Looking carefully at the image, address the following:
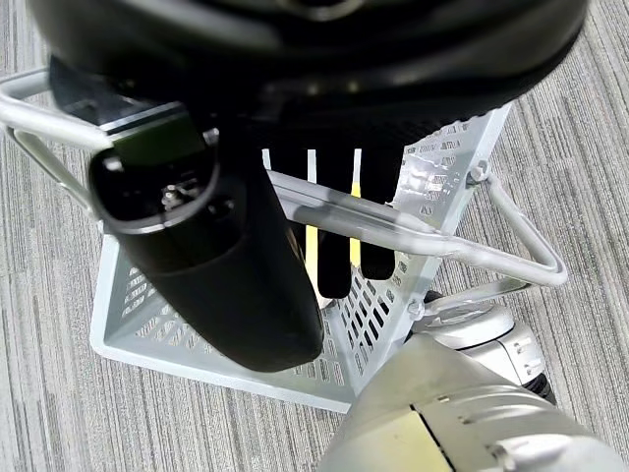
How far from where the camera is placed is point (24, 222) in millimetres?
866

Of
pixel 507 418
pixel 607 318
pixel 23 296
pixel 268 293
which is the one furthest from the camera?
pixel 23 296

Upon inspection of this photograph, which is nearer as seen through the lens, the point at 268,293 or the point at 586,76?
the point at 268,293

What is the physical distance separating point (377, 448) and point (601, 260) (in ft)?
2.38

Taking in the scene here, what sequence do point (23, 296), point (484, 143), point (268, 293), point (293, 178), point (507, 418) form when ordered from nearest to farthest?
point (268, 293) < point (293, 178) < point (507, 418) < point (484, 143) < point (23, 296)

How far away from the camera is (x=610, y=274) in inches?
22.67

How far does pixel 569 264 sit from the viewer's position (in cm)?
59.4

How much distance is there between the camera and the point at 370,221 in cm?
11.0

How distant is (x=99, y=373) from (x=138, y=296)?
2.180 feet

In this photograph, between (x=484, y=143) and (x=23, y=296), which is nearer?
(x=484, y=143)

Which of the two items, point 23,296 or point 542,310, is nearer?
point 542,310

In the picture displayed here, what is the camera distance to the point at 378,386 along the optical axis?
14.3 cm

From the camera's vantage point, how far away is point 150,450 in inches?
28.47

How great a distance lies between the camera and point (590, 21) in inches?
24.52

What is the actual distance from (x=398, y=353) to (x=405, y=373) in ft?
0.27

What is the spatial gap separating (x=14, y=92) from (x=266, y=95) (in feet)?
0.59

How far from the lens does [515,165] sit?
0.63 meters

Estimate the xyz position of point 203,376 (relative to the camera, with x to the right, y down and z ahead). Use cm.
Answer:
(-10.3, 12.1, 27.7)

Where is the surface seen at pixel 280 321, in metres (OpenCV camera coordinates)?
(-0.009, 0.020, 0.080)

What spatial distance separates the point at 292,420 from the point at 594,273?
0.69 m

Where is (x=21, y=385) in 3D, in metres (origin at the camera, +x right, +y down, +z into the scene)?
(-0.823, 0.392, 0.818)

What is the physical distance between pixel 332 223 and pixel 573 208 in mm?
716

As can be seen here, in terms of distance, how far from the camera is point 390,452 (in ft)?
0.33
